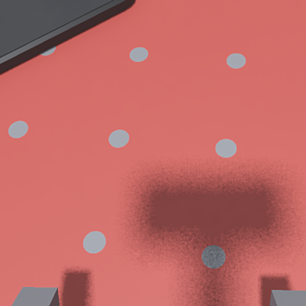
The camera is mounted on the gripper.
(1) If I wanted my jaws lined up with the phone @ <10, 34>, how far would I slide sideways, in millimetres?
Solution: left 75
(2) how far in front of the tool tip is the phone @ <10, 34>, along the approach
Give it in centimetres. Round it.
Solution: 11
